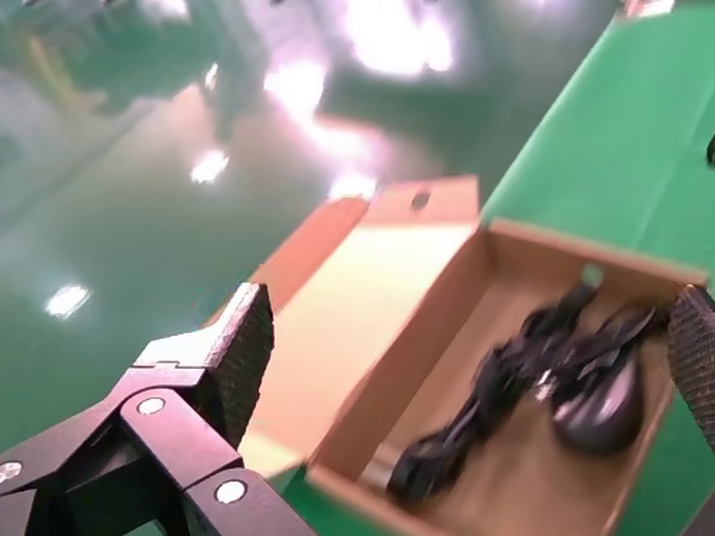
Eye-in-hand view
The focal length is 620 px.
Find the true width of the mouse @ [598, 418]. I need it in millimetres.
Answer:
41 mm
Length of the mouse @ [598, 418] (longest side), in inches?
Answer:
2.4 in
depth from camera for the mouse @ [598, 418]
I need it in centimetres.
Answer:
39.4 cm
